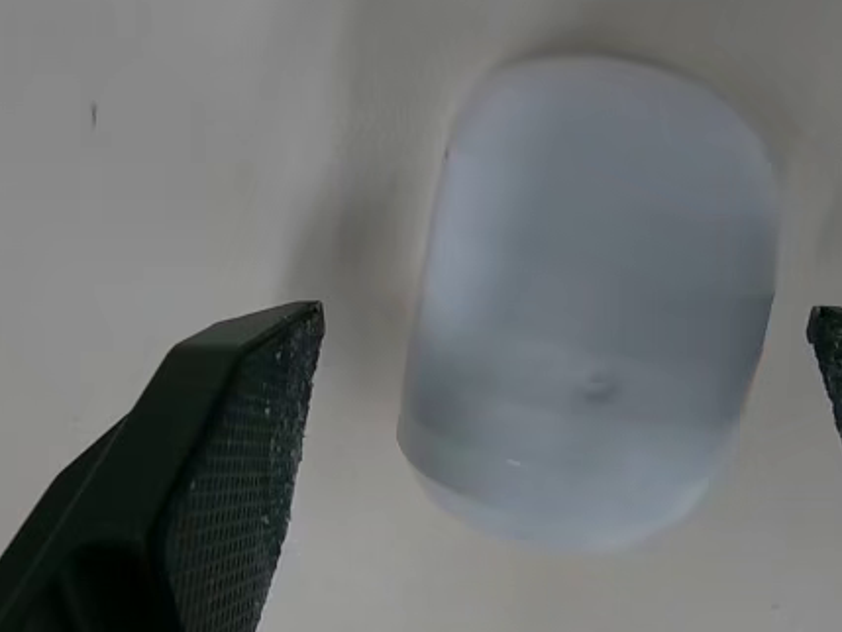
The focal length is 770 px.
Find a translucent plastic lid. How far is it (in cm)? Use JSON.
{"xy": [593, 301], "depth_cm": 8.6}
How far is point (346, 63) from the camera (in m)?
0.104
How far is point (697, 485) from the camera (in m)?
0.092
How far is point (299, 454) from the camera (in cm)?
8.5
